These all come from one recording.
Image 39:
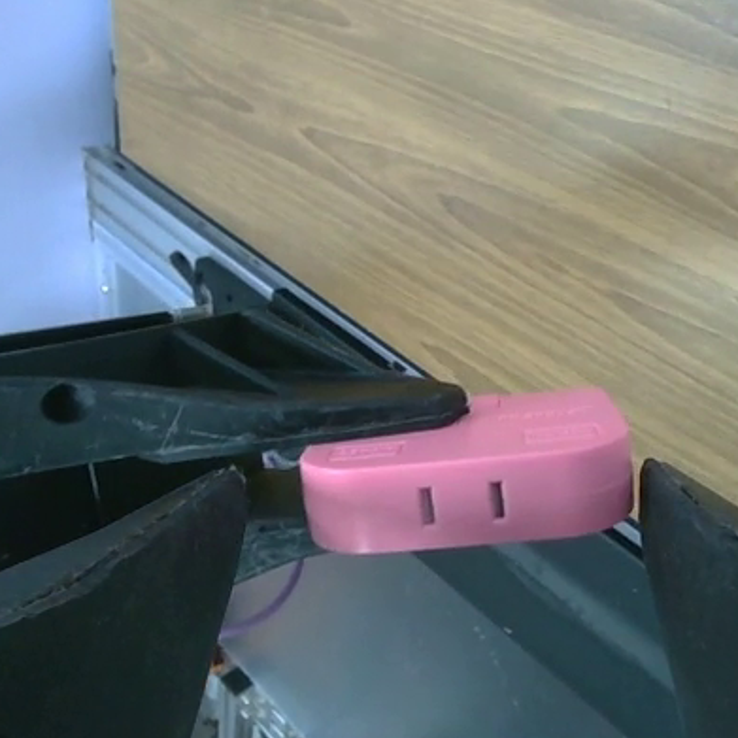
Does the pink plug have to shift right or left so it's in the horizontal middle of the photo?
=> Left.
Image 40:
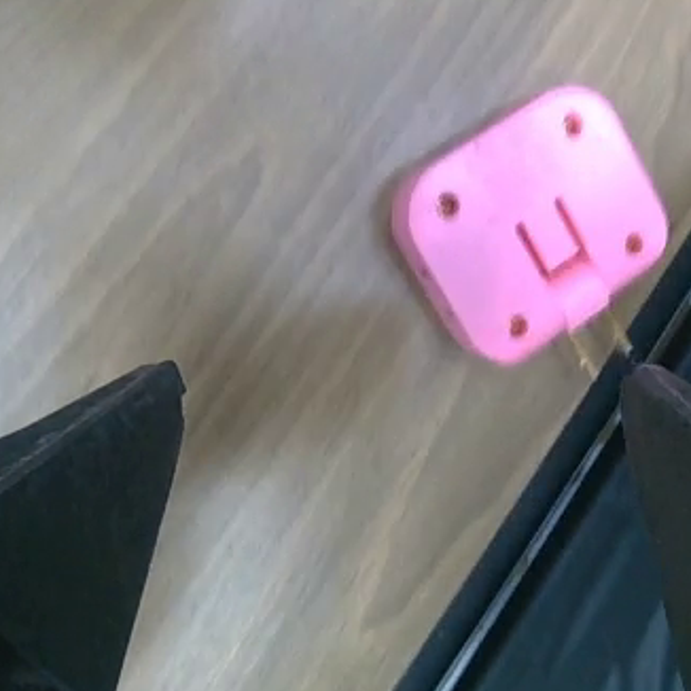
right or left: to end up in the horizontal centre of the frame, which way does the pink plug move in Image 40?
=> Left.
